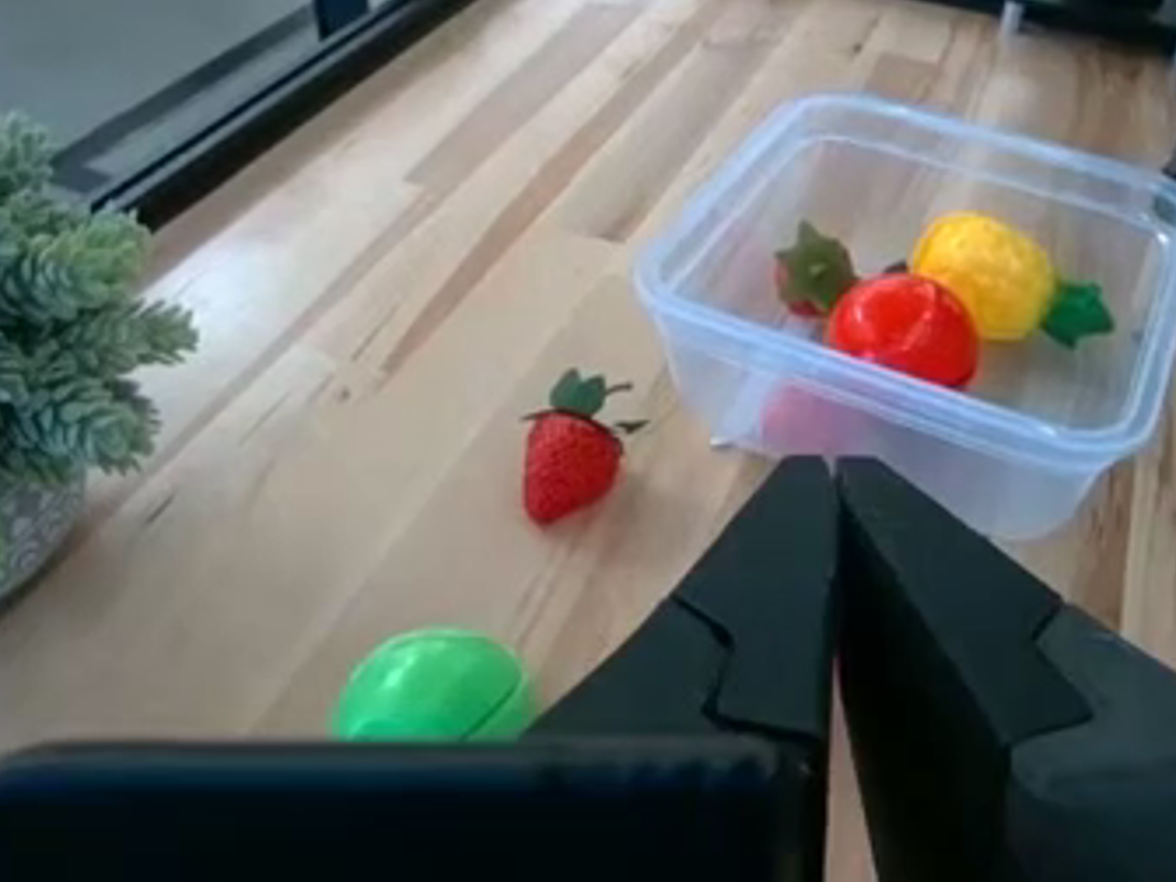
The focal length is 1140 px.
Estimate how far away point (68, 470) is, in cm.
28.0
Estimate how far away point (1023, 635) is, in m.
0.070
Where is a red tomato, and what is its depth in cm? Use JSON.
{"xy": [897, 327], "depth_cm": 38.7}
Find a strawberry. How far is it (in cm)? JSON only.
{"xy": [572, 463], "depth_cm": 36.5}
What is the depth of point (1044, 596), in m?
0.076
